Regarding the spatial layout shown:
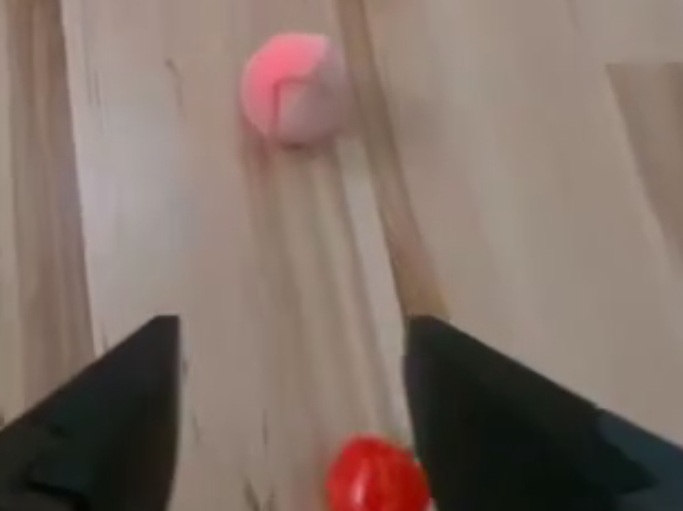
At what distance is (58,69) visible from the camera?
0.659 ft

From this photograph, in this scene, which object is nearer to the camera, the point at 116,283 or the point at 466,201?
the point at 116,283

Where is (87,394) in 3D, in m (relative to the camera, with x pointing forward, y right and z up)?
(0.075, -0.027, -0.015)

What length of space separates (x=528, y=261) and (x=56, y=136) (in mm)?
146

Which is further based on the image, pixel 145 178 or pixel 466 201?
pixel 466 201

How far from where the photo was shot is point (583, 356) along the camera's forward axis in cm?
22.7

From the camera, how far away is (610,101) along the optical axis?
25.7 centimetres

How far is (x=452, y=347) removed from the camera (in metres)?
0.097

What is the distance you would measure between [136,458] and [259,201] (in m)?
0.140

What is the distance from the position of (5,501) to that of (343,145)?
17.9 cm

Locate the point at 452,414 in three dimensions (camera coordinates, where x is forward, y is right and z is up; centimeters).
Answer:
(9.1, 1.3, -1.9)

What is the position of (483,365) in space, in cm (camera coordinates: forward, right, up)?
(9.1, 1.7, -1.3)

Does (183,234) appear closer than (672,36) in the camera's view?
Yes

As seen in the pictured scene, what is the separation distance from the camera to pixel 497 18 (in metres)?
0.253

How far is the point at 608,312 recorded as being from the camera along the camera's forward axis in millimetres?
234

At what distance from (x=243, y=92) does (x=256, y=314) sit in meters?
0.064

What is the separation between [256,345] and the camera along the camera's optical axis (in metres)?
0.198

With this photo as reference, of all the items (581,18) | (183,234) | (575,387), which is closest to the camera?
(183,234)

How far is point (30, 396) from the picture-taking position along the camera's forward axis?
0.578 feet

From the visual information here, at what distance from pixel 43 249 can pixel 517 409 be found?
148 millimetres

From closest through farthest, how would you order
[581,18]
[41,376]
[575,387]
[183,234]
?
1. [41,376]
2. [183,234]
3. [575,387]
4. [581,18]

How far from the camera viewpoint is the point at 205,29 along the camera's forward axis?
0.719ft

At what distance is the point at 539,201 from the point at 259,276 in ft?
0.311
